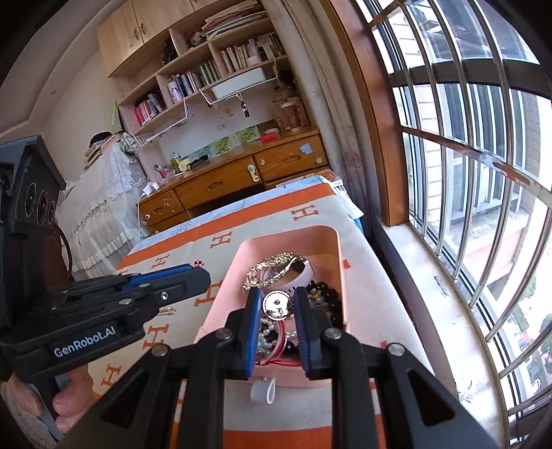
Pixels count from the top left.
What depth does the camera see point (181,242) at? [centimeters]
48.4 centimeters.
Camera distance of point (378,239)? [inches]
36.8 inches.
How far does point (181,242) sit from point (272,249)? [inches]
11.9 inches.
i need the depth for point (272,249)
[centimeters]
28.5 centimeters.
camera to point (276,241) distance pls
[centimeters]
27.7 centimeters.
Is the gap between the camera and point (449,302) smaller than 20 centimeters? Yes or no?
No.
